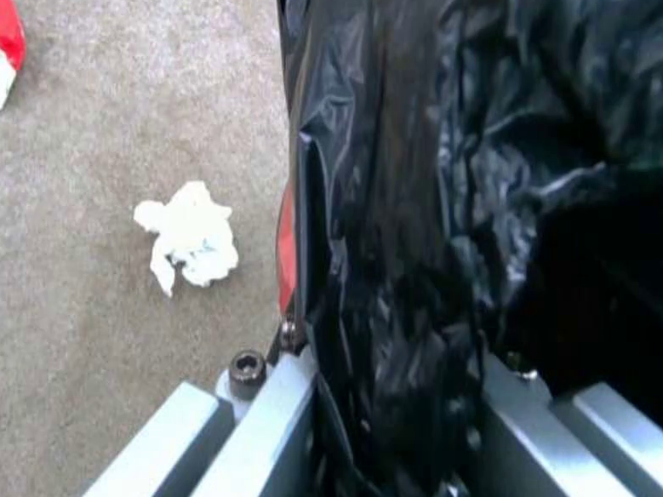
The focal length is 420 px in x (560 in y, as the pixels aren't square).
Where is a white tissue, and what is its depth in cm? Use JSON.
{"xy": [191, 225], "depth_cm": 37.8}
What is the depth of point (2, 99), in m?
0.364
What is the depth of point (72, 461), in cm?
29.8
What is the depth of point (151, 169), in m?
0.411
